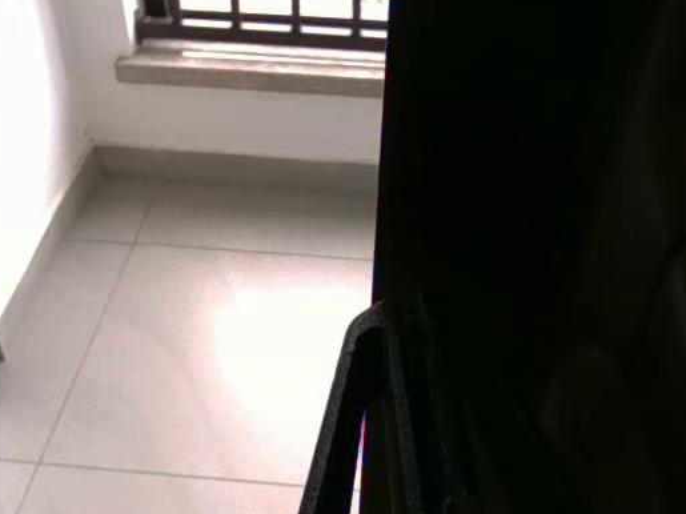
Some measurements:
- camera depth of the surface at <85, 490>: 1.3 m
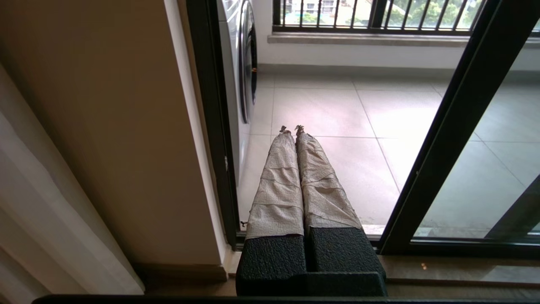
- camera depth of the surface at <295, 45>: 2.1 m
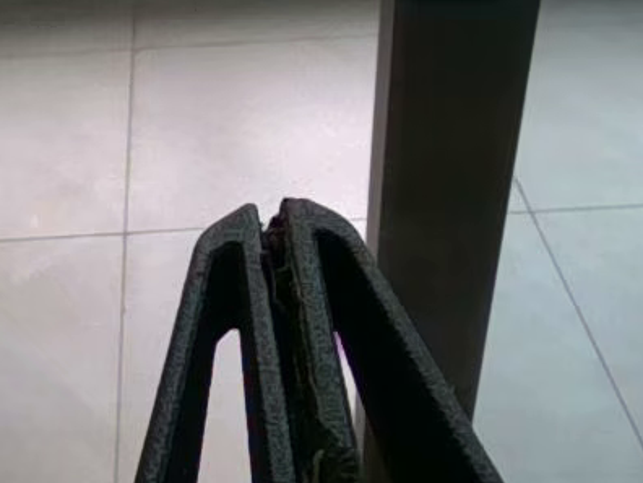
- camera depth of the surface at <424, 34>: 0.6 m
